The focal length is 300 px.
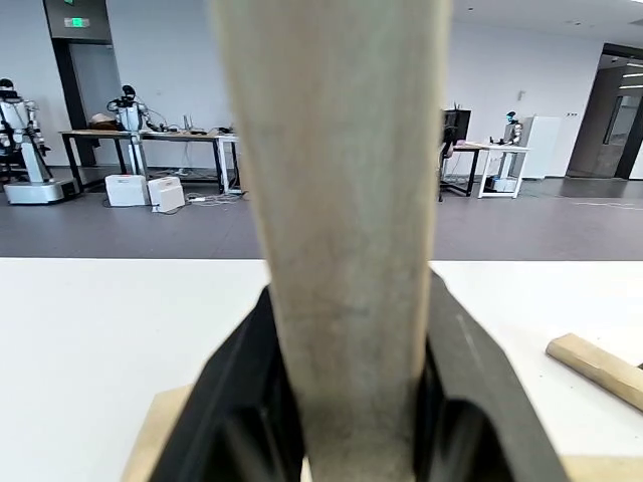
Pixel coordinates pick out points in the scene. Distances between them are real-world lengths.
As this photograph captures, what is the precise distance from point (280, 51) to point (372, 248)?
31mm

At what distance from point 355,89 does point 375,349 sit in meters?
0.042

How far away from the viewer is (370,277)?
5.2cm

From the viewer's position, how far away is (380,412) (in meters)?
0.058

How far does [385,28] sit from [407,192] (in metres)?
0.021

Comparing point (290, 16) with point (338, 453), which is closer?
point (290, 16)

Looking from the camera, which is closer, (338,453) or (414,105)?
(414,105)

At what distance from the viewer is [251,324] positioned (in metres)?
0.061

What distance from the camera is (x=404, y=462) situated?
0.063m

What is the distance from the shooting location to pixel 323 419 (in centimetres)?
5.9

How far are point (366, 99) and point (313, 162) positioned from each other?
11 mm

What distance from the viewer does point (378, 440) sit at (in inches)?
2.39

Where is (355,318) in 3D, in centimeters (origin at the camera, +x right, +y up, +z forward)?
(0.4, -1.1, 5.3)

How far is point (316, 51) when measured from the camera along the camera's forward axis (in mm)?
40

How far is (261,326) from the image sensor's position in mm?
61

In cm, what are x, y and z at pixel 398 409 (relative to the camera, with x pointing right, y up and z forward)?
(1.2, -2.9, 5.8)

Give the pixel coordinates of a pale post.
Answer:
(341, 201)
